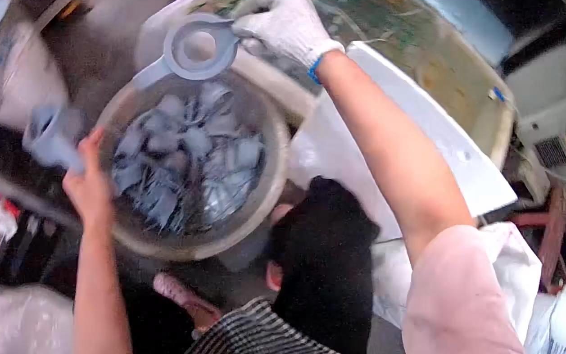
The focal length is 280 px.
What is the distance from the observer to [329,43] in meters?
0.25

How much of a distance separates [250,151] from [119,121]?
413 millimetres

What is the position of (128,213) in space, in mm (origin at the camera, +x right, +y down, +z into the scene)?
(-428, 92, 681)

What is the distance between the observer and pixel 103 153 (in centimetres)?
68.9

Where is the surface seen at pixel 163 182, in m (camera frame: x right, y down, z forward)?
(-0.341, 0.008, 0.740)

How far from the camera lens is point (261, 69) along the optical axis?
0.64 m

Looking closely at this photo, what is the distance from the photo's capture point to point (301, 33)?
0.24 m

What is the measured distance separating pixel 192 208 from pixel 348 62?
636 mm

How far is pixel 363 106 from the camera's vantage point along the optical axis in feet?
0.83

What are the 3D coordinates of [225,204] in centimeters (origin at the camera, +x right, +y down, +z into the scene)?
(-17.6, 8.3, 83.6)

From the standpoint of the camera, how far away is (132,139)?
0.72m

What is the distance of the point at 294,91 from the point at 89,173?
46.5 centimetres

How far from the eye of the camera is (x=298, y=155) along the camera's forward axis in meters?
0.76

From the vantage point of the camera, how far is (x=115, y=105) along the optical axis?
0.72 meters

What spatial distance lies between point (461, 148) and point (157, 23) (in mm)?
781

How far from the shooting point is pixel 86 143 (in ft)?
0.95
